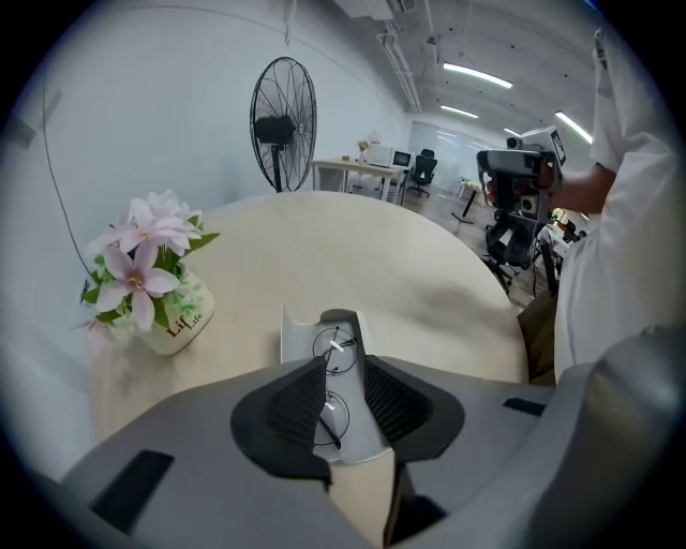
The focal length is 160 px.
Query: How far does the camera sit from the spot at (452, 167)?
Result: 406.9 cm
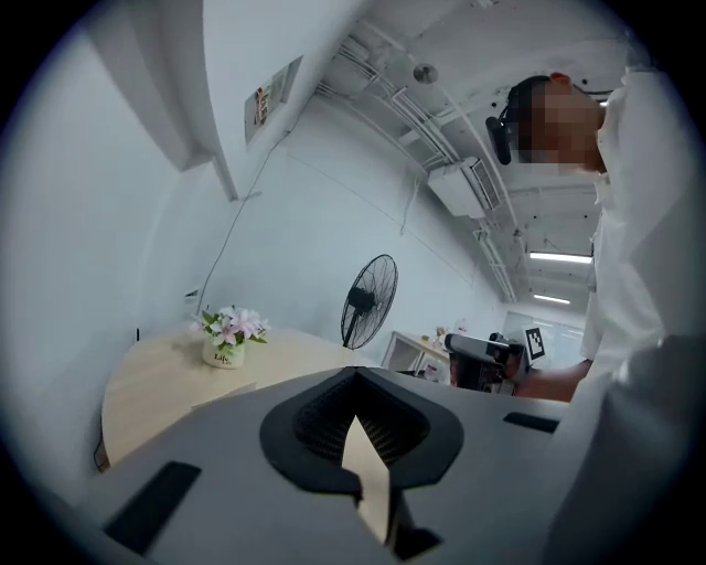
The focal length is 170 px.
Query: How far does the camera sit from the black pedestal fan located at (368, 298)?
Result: 131.4 cm
